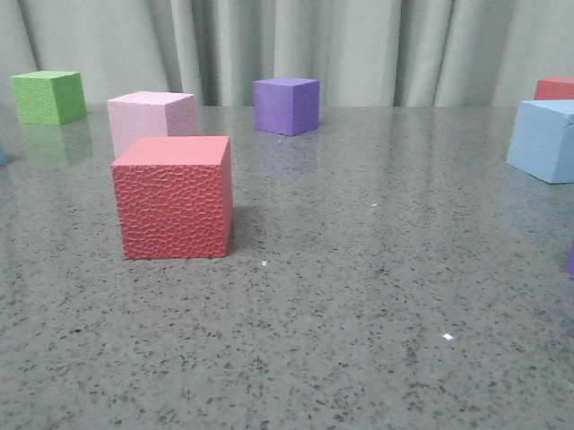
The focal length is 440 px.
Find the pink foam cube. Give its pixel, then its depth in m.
(145, 114), 0.409 m
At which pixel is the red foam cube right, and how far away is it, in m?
(546, 89), 0.545 m
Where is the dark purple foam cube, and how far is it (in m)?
(290, 107), 0.518 m
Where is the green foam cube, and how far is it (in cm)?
(41, 98), 56.1 cm
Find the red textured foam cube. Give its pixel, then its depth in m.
(175, 193), 0.249 m
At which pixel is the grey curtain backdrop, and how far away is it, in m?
(360, 53), 0.676 m
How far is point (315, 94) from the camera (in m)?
0.55
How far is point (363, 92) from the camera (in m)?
0.69
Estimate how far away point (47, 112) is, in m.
0.57
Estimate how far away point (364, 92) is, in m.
0.69
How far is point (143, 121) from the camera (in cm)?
41.3
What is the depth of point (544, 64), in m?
0.70
